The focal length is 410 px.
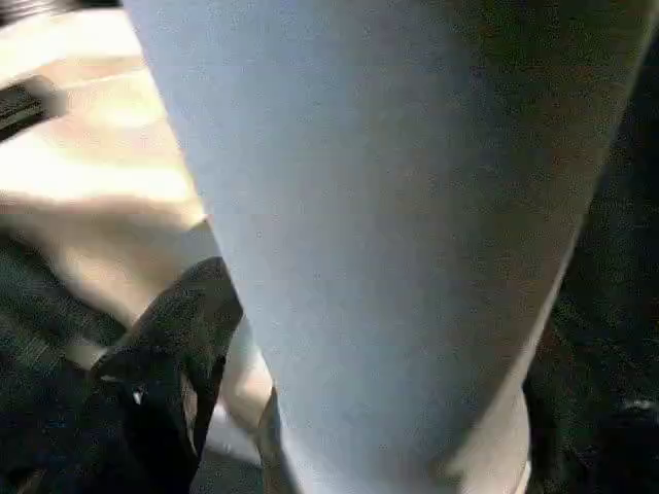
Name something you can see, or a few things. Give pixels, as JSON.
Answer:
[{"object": "upright leg", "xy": [380, 238]}]

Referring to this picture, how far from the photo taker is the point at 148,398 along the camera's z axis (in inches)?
2.62
